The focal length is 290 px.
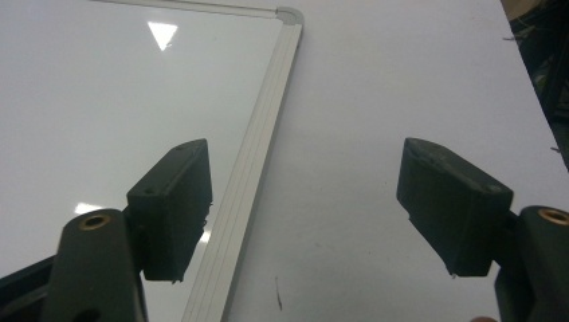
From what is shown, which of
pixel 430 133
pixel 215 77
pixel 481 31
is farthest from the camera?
pixel 481 31

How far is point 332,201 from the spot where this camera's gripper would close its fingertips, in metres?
0.059

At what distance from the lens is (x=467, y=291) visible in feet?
0.456

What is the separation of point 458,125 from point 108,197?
0.744 ft

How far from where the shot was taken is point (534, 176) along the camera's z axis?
17.6cm

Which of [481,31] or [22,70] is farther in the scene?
[481,31]

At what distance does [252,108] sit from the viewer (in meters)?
0.205

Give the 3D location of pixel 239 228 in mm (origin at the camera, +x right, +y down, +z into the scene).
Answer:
(-22, 34, 147)

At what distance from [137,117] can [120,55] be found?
75 millimetres

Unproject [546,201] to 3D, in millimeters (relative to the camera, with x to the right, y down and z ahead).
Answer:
(151, 24, 166)

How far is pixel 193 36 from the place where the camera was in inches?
9.89

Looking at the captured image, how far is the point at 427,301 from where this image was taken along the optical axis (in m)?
0.137

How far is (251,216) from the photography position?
0.154 meters

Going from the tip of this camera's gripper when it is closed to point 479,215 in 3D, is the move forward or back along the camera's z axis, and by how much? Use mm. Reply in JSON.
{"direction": "back", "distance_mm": 39}

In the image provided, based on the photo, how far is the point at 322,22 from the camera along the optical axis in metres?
0.267

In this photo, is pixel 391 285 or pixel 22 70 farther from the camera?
pixel 22 70

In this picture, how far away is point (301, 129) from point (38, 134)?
17.4 centimetres

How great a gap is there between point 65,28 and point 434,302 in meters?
0.343

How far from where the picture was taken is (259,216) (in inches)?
6.32

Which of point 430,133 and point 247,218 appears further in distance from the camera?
point 430,133

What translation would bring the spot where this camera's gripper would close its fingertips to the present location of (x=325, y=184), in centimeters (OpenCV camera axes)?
(1.6, 0.7, 5.9)

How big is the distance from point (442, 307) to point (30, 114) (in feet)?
0.911

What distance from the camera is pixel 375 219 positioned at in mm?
160

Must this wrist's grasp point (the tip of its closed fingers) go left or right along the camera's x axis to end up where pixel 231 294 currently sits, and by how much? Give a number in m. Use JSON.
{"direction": "left", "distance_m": 0.033}

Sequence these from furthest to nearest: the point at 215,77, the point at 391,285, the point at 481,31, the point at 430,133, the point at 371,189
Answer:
the point at 481,31 → the point at 215,77 → the point at 430,133 → the point at 371,189 → the point at 391,285

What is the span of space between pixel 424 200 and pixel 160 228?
0.250 feet

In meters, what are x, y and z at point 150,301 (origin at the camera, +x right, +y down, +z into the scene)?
(-0.063, 0.067, 0.137)
